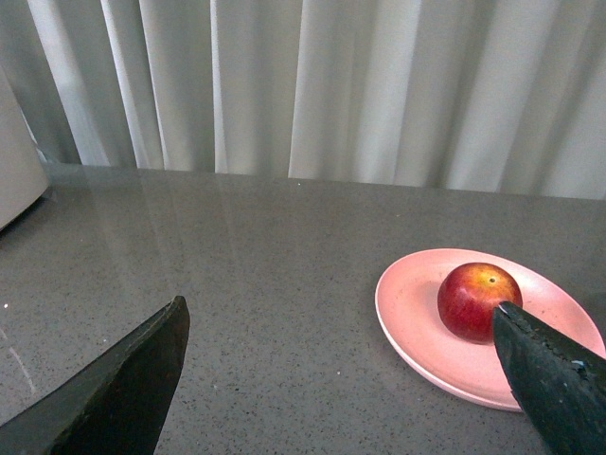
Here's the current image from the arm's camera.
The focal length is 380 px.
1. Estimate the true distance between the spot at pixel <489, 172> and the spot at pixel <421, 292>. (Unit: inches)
I'd say 14.1 in.
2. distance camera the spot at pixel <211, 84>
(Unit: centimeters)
Depth: 69.5 cm.
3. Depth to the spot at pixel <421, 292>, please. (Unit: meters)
I'd say 0.460 m.
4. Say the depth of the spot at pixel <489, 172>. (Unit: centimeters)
It's about 69.5 cm away.
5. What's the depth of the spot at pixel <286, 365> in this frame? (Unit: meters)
Approximately 0.373 m.
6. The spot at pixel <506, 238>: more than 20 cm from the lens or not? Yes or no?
yes
